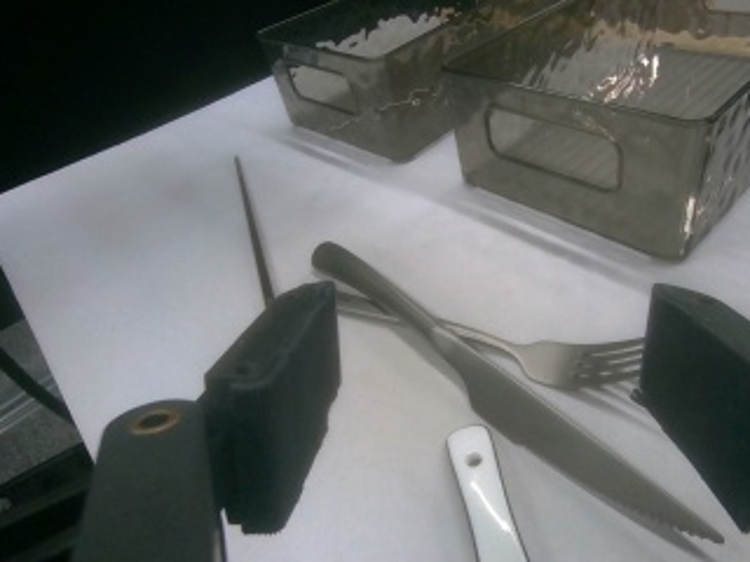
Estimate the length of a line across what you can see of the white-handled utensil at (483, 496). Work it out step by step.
Physical size ≈ 1.4 cm
Opposite edges: (465, 502), (504, 491)
Size in pixels = √((504 − 465)² + (502 − 491)²) = 41 px
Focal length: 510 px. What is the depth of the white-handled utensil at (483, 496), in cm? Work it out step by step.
Depth = focal length × physical size ÷ size in pixels = 510 × 1.4 ÷ 41 = 17.4 cm
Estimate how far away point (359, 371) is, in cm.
23.7
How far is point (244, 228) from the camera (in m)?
0.342
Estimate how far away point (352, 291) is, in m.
0.278
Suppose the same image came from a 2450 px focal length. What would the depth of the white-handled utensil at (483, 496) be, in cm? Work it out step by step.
Depth = focal length × physical size ÷ size in pixels = 2450 × 1.4 ÷ 41 = 83.7 cm
